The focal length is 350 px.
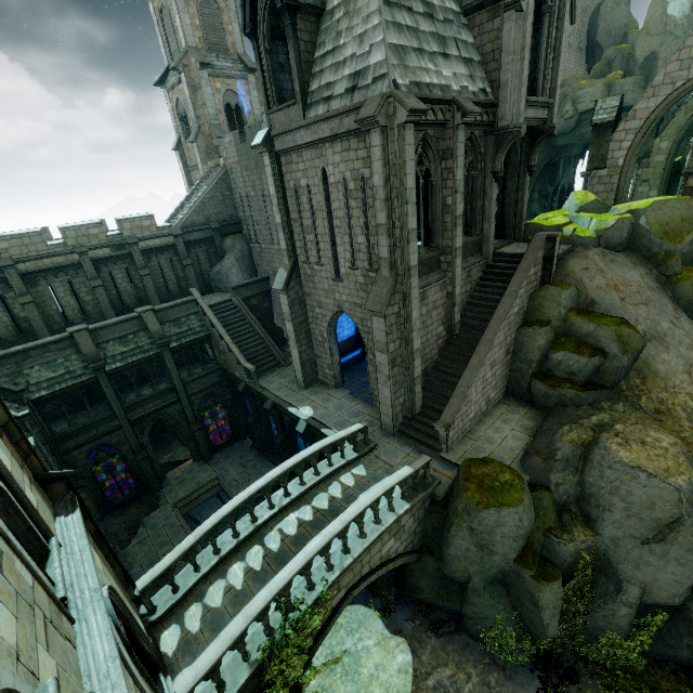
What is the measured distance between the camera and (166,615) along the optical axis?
9.84 metres

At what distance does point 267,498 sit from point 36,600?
24.5ft

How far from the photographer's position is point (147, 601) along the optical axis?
955cm

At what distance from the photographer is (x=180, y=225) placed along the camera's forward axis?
967 inches

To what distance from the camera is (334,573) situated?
964cm

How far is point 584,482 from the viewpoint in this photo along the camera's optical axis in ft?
37.5

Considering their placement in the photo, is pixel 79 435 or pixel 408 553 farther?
pixel 79 435

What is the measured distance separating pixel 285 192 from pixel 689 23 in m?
37.6

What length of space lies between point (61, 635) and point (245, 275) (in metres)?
24.1

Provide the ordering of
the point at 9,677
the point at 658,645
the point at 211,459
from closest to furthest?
the point at 9,677 < the point at 658,645 < the point at 211,459

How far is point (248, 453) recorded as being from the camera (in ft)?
82.2

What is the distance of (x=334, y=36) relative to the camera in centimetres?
1248

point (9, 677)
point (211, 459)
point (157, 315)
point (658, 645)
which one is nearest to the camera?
point (9, 677)

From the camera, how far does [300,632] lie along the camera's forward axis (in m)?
8.73

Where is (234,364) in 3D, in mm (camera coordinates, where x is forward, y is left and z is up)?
(22125, 7156, -1141)

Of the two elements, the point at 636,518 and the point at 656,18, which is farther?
the point at 656,18

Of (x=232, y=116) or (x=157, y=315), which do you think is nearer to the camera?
(x=157, y=315)

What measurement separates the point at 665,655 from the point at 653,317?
12.4 m

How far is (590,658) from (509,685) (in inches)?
122

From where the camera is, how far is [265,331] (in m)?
24.2

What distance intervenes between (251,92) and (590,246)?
93.8 ft

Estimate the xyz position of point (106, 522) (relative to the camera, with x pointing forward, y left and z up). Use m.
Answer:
(20.55, 14.22, -10.43)

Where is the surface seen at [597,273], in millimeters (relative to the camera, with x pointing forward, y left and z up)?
(16078, -11632, 3391)
